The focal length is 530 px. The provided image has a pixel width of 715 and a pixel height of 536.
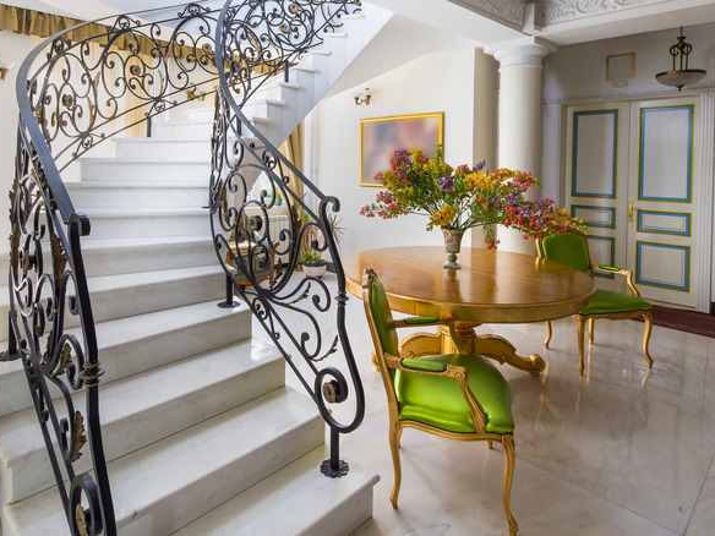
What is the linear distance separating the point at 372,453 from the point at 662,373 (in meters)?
2.31

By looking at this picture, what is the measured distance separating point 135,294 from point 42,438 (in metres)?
0.79

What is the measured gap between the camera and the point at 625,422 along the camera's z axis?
9.69 feet

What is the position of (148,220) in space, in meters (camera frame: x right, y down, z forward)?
(-1.10, -0.25, 2.79)

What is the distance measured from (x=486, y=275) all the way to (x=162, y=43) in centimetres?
525

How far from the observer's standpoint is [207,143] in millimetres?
3631

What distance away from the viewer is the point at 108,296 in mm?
2255

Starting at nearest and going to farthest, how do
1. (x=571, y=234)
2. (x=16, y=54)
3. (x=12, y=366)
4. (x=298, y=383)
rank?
(x=12, y=366), (x=298, y=383), (x=571, y=234), (x=16, y=54)

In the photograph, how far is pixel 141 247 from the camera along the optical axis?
2535mm

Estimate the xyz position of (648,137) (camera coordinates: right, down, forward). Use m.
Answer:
(2.93, -1.32, 5.43)

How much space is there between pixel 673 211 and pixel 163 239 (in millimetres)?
4939

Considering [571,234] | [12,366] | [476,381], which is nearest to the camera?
[12,366]

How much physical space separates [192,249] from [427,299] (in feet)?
3.99

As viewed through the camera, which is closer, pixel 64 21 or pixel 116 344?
pixel 116 344

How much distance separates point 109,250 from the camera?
8.05 feet

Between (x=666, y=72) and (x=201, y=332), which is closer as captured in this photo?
(x=201, y=332)

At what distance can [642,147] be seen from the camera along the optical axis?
215 inches

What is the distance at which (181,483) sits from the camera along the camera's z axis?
1684 mm

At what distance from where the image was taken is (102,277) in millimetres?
2467

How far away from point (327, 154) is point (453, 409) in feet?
18.2

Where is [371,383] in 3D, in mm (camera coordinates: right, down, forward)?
(91, 751, 3468)

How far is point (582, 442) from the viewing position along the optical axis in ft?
9.00
